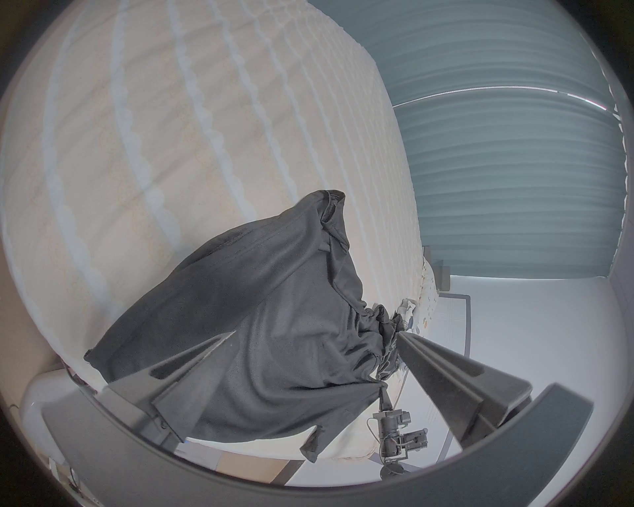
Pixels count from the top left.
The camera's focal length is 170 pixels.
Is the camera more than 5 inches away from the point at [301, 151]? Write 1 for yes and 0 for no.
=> 1
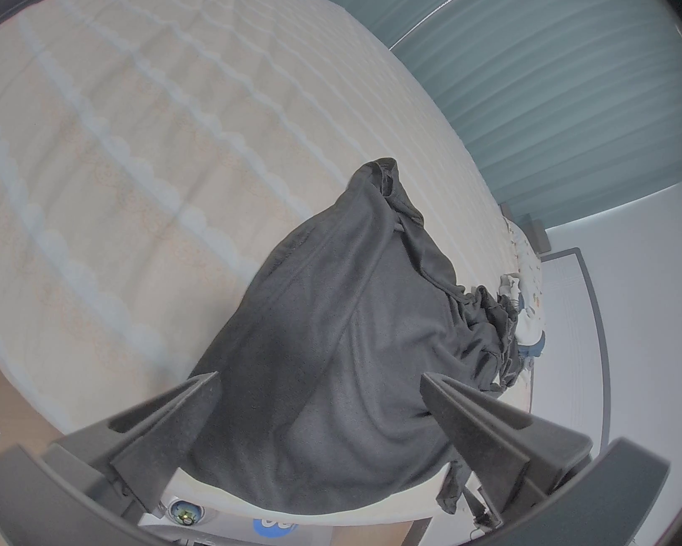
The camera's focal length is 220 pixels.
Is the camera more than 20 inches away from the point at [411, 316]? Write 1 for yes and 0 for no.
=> 0
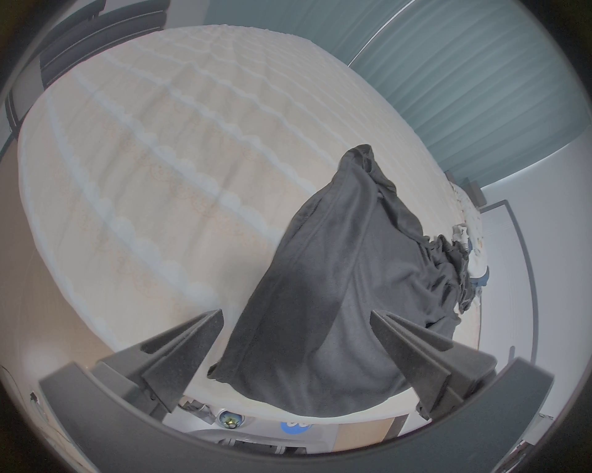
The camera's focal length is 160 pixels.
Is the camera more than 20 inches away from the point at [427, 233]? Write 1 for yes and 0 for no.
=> 0
